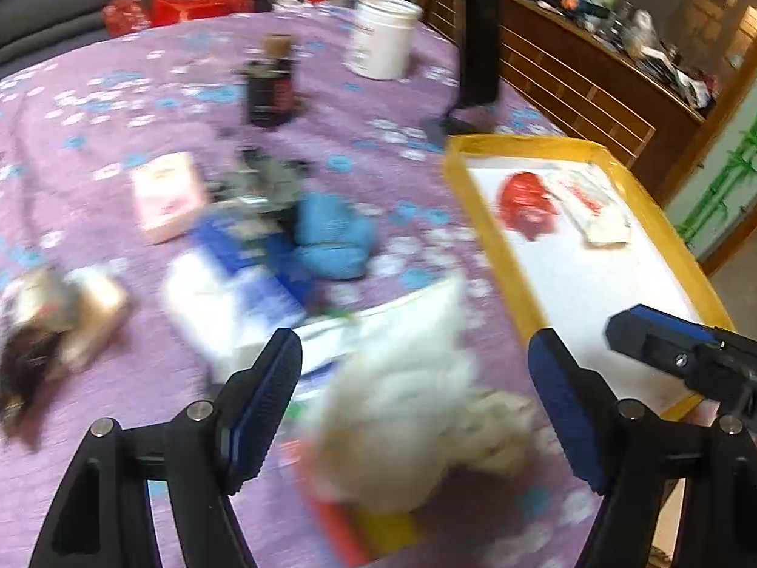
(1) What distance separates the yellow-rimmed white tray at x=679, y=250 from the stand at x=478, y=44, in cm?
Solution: Close to 31.7 cm.
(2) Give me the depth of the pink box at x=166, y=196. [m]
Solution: That's 0.239 m.
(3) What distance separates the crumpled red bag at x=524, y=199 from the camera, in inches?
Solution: It's 13.2 in away.
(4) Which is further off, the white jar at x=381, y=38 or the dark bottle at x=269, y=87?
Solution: It would be the white jar.
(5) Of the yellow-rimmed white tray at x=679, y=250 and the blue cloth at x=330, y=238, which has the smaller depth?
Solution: Looks like the blue cloth.
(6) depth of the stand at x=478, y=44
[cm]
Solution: Roughly 35.3 cm from the viewpoint.
